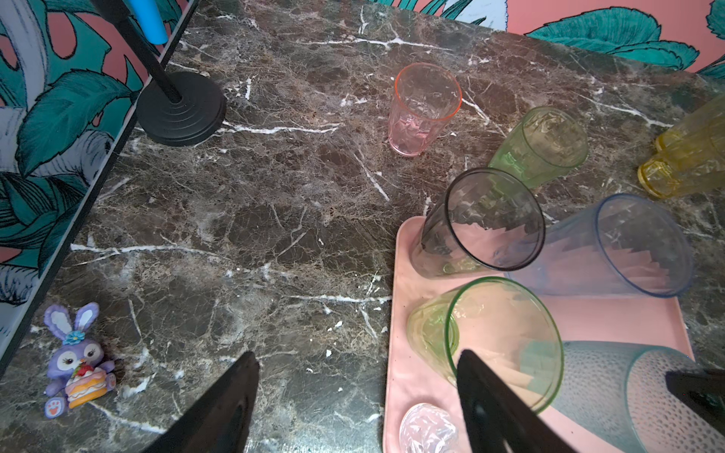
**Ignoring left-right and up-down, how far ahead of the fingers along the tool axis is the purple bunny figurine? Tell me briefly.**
Close to 8.7 cm.

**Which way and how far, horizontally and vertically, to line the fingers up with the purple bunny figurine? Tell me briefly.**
24.3 cm to the left and 13.8 cm down.

